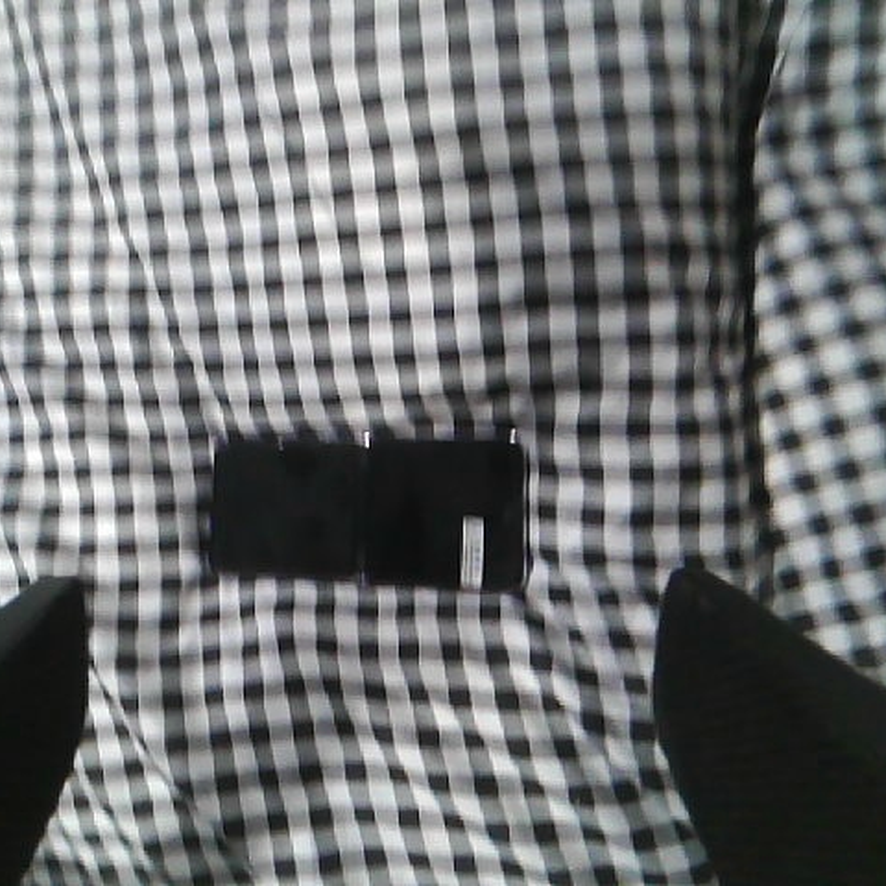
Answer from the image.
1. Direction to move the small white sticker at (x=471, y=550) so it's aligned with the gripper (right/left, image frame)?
left
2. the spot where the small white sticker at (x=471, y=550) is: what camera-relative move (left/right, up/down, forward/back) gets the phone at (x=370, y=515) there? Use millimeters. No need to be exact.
48 right, 14 down, 19 back
